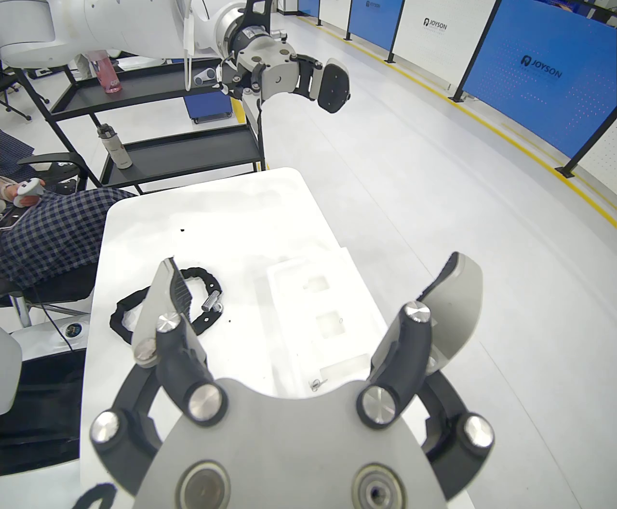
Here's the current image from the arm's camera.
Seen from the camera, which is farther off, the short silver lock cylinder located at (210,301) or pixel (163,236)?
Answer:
Pixel (163,236), I'd say.
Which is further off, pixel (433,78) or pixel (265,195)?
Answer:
Pixel (433,78) sits farther back.
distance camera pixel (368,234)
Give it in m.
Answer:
That's 1.389 metres.
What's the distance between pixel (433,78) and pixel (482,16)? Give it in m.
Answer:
It comes to 0.910 metres.
